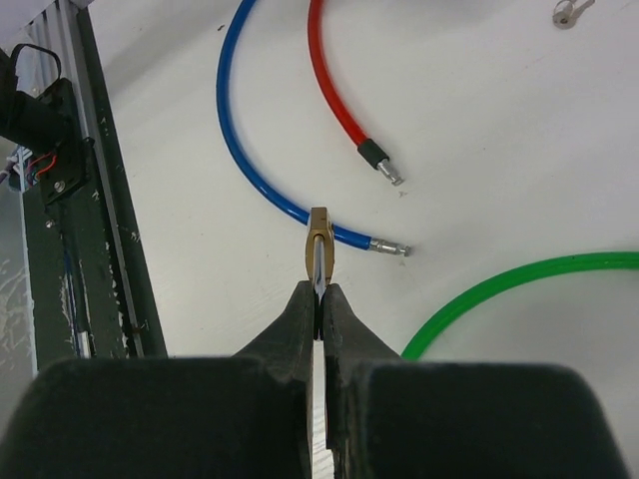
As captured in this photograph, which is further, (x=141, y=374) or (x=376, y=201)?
(x=376, y=201)

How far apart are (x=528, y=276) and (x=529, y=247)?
2.5 cm

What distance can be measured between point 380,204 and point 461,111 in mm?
106

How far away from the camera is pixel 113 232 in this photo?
459 mm

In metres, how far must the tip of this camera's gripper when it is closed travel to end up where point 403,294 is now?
0.174

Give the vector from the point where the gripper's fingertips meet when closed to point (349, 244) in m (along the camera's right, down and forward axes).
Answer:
(0.023, -0.018, 0.182)

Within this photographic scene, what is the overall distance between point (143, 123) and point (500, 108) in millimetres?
408

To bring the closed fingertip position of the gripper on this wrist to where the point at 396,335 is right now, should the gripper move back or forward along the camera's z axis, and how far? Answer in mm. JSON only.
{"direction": "forward", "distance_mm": 153}

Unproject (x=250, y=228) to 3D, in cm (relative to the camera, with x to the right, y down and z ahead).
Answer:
(-7.1, -1.6, 38.1)

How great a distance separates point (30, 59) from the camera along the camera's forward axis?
63.1 cm

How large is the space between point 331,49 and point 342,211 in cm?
18.4

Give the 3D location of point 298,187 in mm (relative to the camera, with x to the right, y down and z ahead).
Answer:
(-24, -54, 374)

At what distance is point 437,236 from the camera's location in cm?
31.3

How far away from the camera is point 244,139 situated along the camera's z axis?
0.416 metres

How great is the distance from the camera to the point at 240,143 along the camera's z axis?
417 millimetres

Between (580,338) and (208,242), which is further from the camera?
(208,242)

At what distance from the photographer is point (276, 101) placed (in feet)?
1.362

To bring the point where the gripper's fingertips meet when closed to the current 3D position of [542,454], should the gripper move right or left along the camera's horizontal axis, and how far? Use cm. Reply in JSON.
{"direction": "right", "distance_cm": 1.8}

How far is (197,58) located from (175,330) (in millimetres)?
332

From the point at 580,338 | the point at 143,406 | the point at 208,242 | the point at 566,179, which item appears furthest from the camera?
the point at 208,242

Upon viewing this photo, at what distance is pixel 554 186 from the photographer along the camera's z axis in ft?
0.957

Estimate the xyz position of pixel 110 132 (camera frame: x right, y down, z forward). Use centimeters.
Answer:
(-28.3, -14.9, 51.5)

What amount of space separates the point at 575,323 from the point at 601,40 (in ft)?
0.749

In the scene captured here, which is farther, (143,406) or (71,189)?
(71,189)

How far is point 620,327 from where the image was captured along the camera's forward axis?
9.95 inches

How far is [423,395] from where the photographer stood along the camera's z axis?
3.2 cm

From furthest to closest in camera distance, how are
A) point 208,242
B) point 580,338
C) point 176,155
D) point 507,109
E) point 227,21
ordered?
point 227,21 → point 176,155 → point 208,242 → point 507,109 → point 580,338
